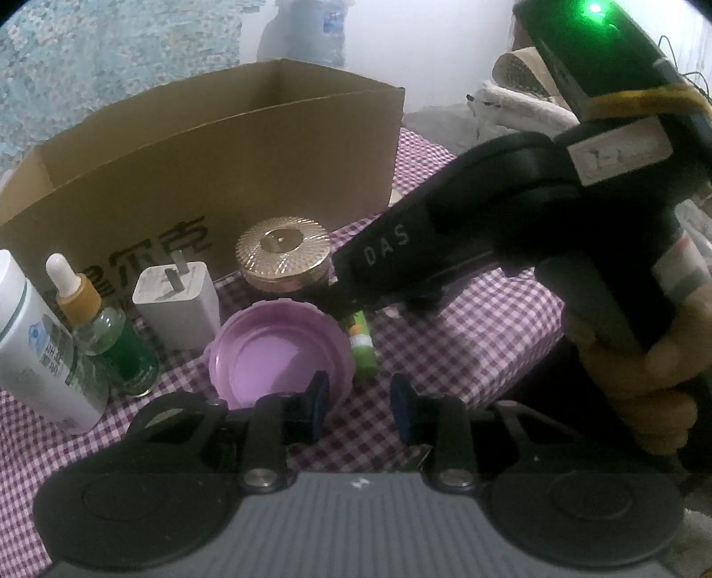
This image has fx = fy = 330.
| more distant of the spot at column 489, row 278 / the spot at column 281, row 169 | spot at column 489, row 278 |
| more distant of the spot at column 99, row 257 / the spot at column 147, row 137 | spot at column 147, row 137 |
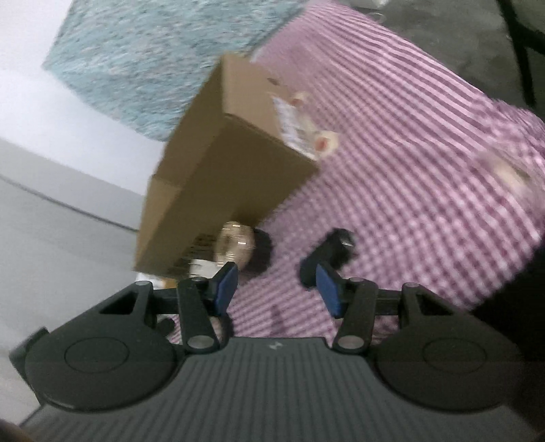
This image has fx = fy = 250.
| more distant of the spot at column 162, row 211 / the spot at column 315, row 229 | spot at column 162, row 211 |
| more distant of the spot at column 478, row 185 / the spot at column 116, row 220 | spot at column 116, row 220 |
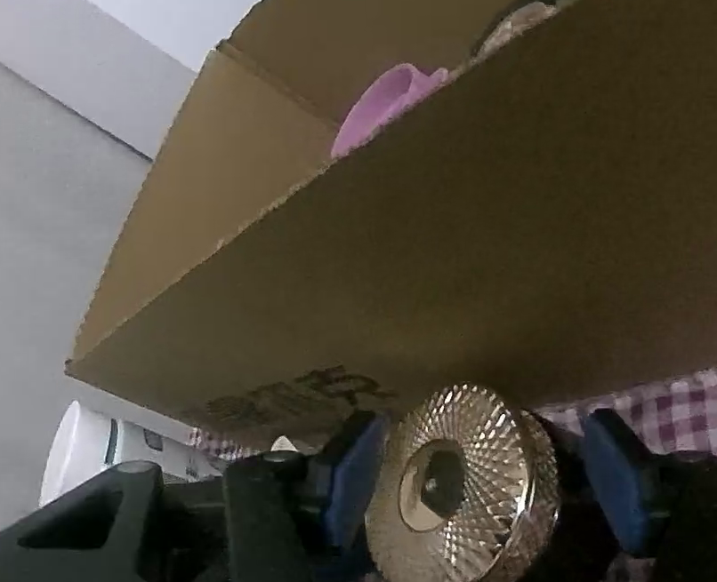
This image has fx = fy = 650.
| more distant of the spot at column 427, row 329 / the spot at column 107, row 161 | spot at column 107, row 161 |
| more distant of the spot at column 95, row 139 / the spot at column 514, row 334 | spot at column 95, row 139 |
